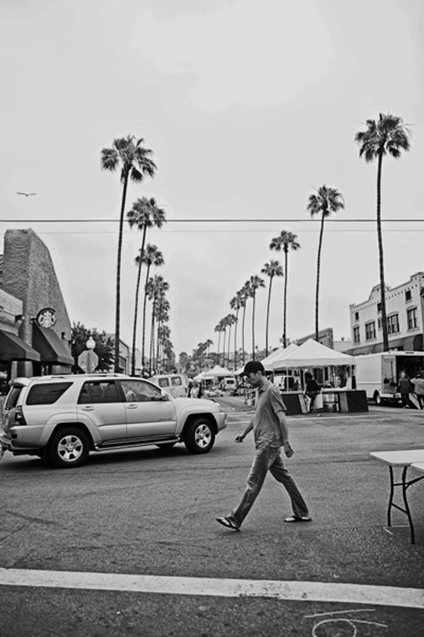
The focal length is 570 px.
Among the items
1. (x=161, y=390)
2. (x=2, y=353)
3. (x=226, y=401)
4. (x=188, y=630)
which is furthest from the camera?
(x=226, y=401)

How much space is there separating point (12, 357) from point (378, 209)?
77.9 ft

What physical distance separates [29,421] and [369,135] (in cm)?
3111

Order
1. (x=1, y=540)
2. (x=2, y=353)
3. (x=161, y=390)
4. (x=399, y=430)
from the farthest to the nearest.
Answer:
1. (x=2, y=353)
2. (x=399, y=430)
3. (x=161, y=390)
4. (x=1, y=540)

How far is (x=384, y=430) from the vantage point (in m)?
16.6

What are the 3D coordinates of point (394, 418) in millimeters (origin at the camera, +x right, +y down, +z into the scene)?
(6588, 3580, 20516)

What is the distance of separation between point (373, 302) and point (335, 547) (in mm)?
50055

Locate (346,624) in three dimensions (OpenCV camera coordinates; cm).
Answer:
(94, 212, 396)

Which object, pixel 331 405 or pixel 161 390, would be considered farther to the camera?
pixel 331 405

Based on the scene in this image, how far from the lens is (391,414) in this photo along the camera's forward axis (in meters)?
22.2

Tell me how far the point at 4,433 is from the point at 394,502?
299 inches

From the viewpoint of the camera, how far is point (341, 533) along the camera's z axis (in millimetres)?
6129

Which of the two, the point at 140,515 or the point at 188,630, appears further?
the point at 140,515

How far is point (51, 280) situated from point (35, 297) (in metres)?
3.82

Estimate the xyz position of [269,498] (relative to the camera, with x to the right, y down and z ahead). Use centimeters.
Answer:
(81, 251, 793)

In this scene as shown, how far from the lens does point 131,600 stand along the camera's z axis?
4379mm

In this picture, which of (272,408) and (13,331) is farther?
(13,331)

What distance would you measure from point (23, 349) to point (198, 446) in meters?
13.1

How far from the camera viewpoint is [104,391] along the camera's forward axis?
460 inches

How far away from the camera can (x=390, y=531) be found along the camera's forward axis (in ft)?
20.3

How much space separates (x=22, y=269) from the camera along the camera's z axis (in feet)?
91.1

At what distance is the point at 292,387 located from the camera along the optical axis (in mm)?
41000

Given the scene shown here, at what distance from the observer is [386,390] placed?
98.2 ft
